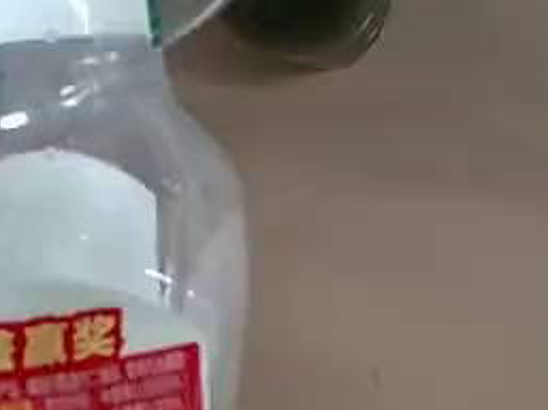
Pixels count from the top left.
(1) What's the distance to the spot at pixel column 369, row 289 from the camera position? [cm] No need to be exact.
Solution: Approx. 57 centimeters.
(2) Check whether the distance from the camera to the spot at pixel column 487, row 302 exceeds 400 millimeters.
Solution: Yes.
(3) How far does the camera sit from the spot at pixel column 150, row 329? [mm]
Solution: Approx. 94 millimeters.
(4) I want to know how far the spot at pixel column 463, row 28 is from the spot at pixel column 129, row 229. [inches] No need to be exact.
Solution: Approx. 19 inches.
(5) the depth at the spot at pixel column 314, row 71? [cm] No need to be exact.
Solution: Approx. 57 centimeters.
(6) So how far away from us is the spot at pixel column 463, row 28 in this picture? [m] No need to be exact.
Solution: Approx. 0.55 meters.
